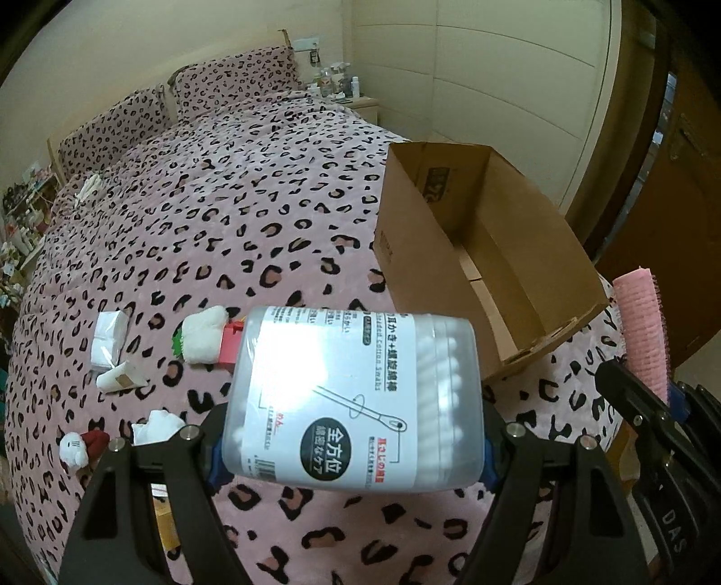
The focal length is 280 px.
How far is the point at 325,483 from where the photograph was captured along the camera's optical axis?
0.065 meters

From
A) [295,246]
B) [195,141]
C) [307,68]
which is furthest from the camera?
[307,68]

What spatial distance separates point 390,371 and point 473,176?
0.322 metres

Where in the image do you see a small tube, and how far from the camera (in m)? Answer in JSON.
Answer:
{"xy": [120, 375], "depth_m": 0.261}

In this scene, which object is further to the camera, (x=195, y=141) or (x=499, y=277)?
(x=195, y=141)

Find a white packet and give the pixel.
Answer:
(108,335)

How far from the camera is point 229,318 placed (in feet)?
1.124

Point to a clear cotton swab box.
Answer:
[356, 401]

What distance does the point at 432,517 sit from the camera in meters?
0.207

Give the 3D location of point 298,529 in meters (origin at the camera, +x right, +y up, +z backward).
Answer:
(-0.055, -0.236, -0.207)

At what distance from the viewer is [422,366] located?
8.2 centimetres

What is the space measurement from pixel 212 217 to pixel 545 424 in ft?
2.127

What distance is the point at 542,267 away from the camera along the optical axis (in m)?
0.247

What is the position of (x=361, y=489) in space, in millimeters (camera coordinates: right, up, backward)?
(3, -54, -66)

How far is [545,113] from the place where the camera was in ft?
2.105

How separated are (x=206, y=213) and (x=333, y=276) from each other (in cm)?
34.0

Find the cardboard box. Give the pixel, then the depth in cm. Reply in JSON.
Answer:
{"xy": [518, 225], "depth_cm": 27.1}

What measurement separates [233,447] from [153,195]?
2.662 ft

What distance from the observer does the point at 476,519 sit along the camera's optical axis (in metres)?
0.197

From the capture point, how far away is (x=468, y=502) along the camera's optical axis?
211mm

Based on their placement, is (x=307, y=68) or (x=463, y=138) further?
(x=307, y=68)

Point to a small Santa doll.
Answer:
[80, 445]

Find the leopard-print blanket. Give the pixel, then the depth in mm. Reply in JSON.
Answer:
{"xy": [225, 216], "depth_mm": 483}
